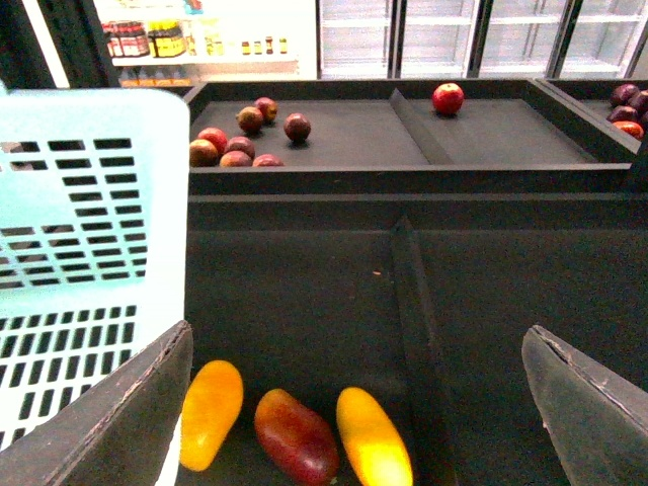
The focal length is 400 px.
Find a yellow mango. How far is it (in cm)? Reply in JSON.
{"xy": [374, 440], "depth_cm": 42.0}
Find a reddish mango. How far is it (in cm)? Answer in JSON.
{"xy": [296, 438], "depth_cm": 42.1}
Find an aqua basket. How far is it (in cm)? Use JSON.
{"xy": [92, 115], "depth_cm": 28.1}
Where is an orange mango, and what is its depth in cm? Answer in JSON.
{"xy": [211, 413], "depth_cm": 43.1}
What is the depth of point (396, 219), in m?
0.795
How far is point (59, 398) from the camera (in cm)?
32.7
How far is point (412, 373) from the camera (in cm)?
53.9
